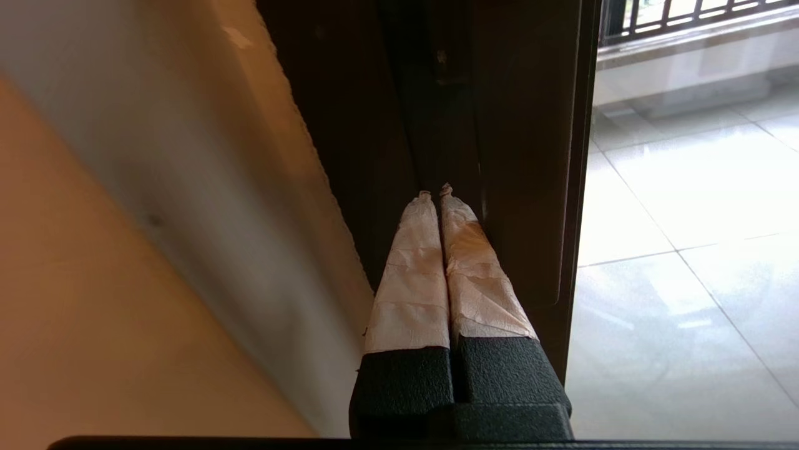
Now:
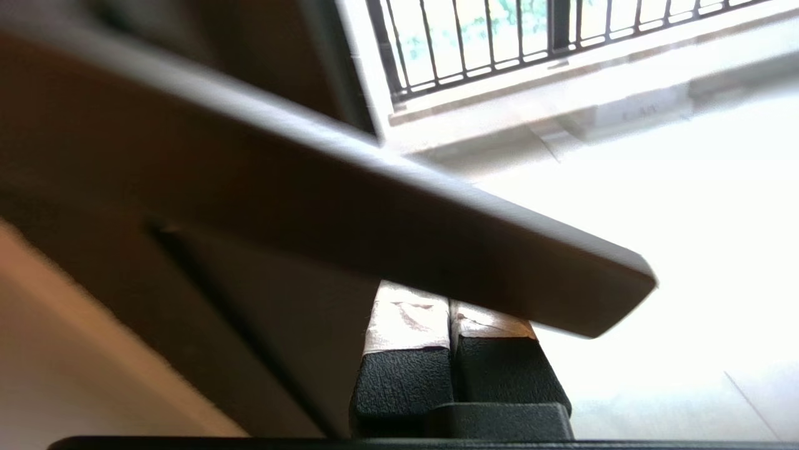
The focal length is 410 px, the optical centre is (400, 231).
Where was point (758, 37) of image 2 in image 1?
out of view
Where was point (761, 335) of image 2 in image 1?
out of view
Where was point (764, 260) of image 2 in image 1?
out of view
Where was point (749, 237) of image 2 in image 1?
out of view
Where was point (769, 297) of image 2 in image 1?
out of view
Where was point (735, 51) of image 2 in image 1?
out of view
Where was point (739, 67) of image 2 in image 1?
out of view
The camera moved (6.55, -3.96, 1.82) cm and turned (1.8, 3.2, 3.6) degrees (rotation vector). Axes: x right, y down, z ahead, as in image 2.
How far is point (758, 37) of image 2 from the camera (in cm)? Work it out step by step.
Same point in image 1: out of view, so can't triangulate
Depth by eye ~ 175.3 cm
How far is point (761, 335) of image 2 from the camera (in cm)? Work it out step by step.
Same point in image 1: out of view, so can't triangulate
Depth by eye ~ 102.0 cm
